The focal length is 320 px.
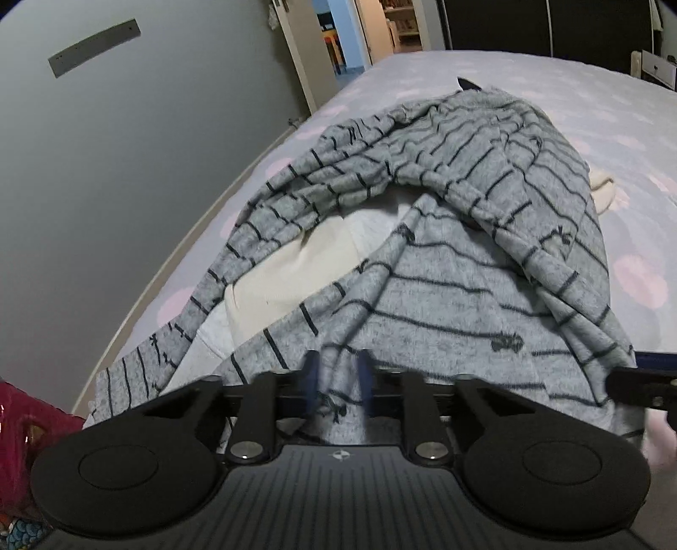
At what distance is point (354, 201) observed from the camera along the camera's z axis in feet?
0.85

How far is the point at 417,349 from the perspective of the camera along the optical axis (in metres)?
0.16

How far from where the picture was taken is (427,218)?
204 mm

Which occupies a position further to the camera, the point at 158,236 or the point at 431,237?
the point at 158,236

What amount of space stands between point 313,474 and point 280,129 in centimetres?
198.3

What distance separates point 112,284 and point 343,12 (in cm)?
335.4

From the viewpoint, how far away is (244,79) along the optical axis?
4.555 ft

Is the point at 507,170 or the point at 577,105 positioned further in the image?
the point at 577,105

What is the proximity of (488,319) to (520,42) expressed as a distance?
2448 mm

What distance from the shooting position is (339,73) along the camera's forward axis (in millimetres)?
3049

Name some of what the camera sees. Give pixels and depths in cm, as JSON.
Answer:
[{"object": "grey striped garment", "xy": [444, 270], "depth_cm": 18.1}, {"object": "open doorway", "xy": [338, 38], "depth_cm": 283.3}]

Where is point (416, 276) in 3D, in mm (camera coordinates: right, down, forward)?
(45, -3, 184)

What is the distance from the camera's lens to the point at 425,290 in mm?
179

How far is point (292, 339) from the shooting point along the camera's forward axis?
0.18 m

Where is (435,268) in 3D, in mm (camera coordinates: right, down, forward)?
(57, -8, 184)

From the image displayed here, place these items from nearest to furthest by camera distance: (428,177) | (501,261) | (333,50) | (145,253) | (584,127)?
(501,261), (428,177), (584,127), (145,253), (333,50)

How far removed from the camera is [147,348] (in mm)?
305

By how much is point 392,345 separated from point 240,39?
1826 mm
